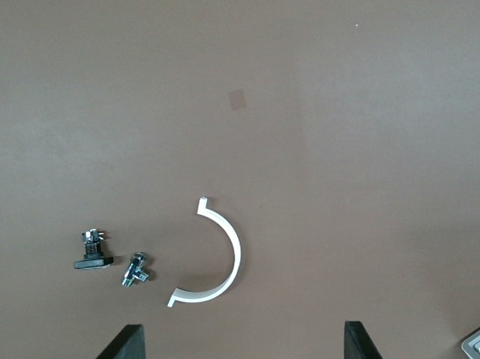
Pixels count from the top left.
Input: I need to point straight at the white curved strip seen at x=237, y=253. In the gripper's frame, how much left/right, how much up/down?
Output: It's 1.6 in to the left and 2.1 in down.
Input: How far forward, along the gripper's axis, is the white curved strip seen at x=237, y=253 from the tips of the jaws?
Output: Something like 15.1 in.
